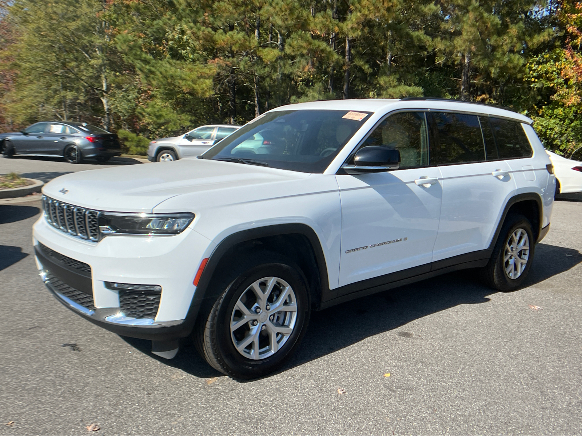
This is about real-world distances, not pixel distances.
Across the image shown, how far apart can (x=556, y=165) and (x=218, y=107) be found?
16.1 m

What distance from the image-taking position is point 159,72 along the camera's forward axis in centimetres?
1988

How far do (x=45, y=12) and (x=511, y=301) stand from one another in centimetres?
2497

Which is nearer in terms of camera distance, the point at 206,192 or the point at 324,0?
the point at 206,192

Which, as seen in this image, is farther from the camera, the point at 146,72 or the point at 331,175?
the point at 146,72

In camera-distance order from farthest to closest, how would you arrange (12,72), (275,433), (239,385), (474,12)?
1. (12,72)
2. (474,12)
3. (239,385)
4. (275,433)

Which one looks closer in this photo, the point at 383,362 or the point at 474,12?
the point at 383,362

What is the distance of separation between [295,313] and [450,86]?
69.0 feet

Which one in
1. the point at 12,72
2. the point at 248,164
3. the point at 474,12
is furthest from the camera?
the point at 12,72

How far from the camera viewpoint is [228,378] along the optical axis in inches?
133

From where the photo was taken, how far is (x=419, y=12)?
1850 cm

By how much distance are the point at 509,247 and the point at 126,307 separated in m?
3.99

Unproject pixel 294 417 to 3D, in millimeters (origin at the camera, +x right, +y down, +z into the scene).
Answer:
(18, 1171, 2924)

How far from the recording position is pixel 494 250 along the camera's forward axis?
5035 millimetres

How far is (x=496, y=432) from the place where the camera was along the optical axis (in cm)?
285

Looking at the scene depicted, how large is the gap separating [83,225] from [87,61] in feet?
81.8

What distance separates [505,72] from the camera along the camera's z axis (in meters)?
18.9

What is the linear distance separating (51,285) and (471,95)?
22.1 metres

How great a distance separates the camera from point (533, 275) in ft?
19.9

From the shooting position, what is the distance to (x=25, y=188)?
9.73 meters

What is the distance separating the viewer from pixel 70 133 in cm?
1777

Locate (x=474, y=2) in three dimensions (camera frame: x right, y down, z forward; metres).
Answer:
(6.57, -7.72, 17.84)

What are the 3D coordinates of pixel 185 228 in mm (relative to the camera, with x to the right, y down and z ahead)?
(-614, 60, 2895)
